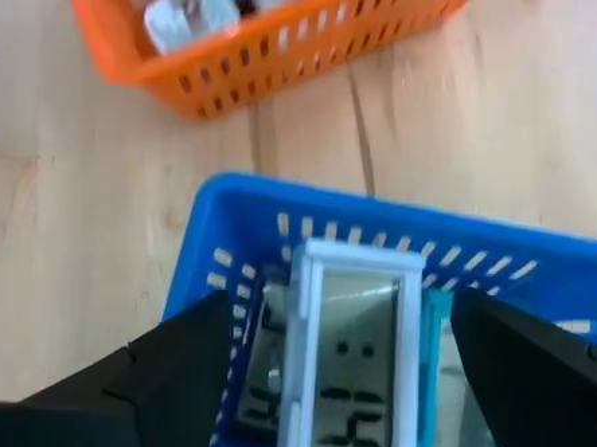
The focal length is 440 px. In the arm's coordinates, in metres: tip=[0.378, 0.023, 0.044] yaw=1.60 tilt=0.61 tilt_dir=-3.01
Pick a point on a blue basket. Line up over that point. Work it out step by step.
Blue basket: pixel (233, 214)
Where the gripper would land: (354, 315)
Offset right in the picture ≈ -0.033 m
Offset up in the picture ≈ 0.029 m
Picture right, in the arm's axes = (cos(yaw), sin(yaw)) = (cos(1.60), sin(1.60)) = (-0.029, 1.000)
Picture up, in the arm's axes = (-sin(yaw), cos(yaw)) = (-1.000, -0.029)
Move = offset right × picture right + offset up × picture up = -0.033 × (-0.029, 1.000) + 0.029 × (-1.000, -0.029) = (-0.028, -0.034) m
Goal = tip + move = (0.378, 0.023) + (-0.028, -0.034) = (0.350, -0.011) m
Length of the move = √((-0.028)² + (-0.034)²) = 0.044 m
Lined up before moving (within 0.02 m)? 0.044 ≥ 0.02, so no
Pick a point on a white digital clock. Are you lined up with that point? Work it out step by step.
White digital clock: pixel (347, 376)
Where the gripper would land: (354, 315)
Offset right in the picture ≈ -0.001 m
Offset up in the picture ≈ -0.016 m
Picture right, in the arm's axes = (cos(yaw), sin(yaw)) = (cos(1.60), sin(1.60)) = (-0.029, 1.000)
Picture up, in the arm's axes = (-sin(yaw), cos(yaw)) = (-1.000, -0.029)
Move = offset right × picture right + offset up × picture up = -0.001 × (-0.029, 1.000) + (-0.016) × (-1.000, -0.029) = (0.016, -0.001) m
Goal = tip + move = (0.378, 0.023) + (0.016, -0.001) = (0.394, 0.022) m
Length of the move = √(0.016² + (-0.001)²) = 0.016 m
Lined up (within 0.02 m)? 0.016 < 0.02, so yes
